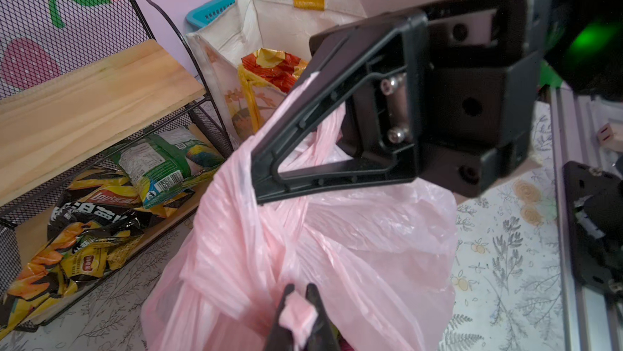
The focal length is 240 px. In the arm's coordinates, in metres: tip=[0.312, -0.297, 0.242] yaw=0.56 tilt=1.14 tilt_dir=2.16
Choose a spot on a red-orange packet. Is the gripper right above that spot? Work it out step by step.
Red-orange packet: pixel (273, 69)
Spot straight below the gripper: (313, 340)
Offset right in the image: about -0.039 m
Offset up in the image: about 0.260 m
Image right, in the arm's axes = (cos(yaw), sin(yaw)) = (cos(0.56), sin(0.56)) = (0.847, 0.531)
Image up, in the arm's axes = (-sin(yaw), cos(yaw)) = (-0.531, 0.847)
Move = offset right * image right + offset up * image up = -0.039 * (0.847, 0.531) + 0.260 * (-0.531, 0.847) = (-0.171, 0.200) m
Target = tip + move = (0.312, -0.297) + (-0.171, 0.200) = (0.141, -0.097) m
Distance to move = sqrt((-0.171)^2 + 0.200^2) = 0.263 m
Lined up (within 0.02 m)? 0.263 >= 0.02, so no
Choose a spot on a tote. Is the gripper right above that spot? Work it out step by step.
Tote: pixel (266, 15)
Spot straight below the gripper: (313, 340)
Offset right in the image: about -0.046 m
Offset up in the image: about 0.320 m
Image right, in the arm's axes = (cos(yaw), sin(yaw)) = (cos(0.56), sin(0.56)) = (0.847, 0.531)
Image up, in the arm's axes = (-sin(yaw), cos(yaw)) = (-0.531, 0.847)
Move = offset right * image right + offset up * image up = -0.046 * (0.847, 0.531) + 0.320 * (-0.531, 0.847) = (-0.209, 0.247) m
Target = tip + move = (0.312, -0.297) + (-0.209, 0.247) = (0.103, -0.050) m
Distance to move = sqrt((-0.209)^2 + 0.247^2) = 0.324 m
Lined up (within 0.02 m)? 0.324 >= 0.02, so no
